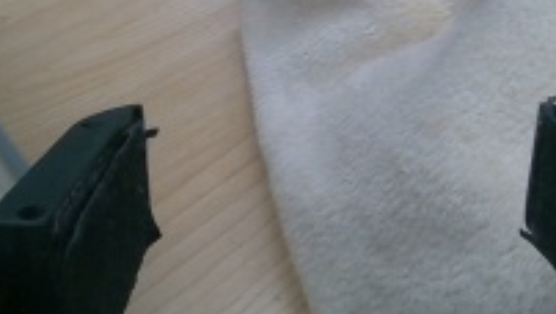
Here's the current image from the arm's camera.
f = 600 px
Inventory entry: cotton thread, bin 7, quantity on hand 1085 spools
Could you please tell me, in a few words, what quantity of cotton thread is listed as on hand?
1085 spools

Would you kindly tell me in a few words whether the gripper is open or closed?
It is open.

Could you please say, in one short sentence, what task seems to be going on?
The gripper seems to be getting ready to handle a piece of cloth.

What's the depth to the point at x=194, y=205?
10.2 in

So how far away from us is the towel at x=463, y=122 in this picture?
7.8 in

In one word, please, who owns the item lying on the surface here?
Unknown

